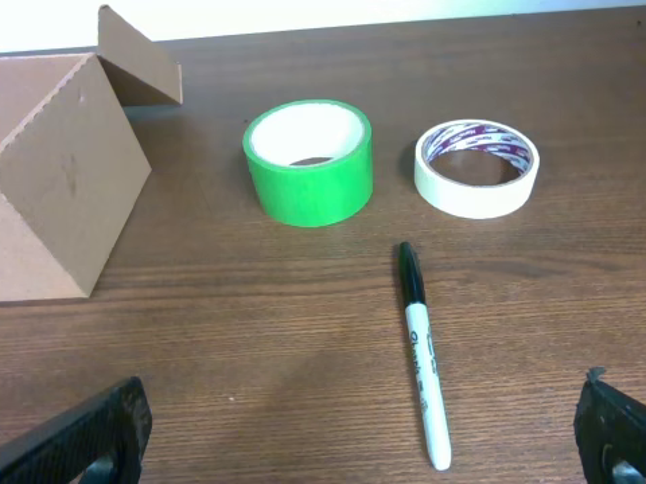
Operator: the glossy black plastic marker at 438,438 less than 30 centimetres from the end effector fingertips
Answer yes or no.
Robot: yes
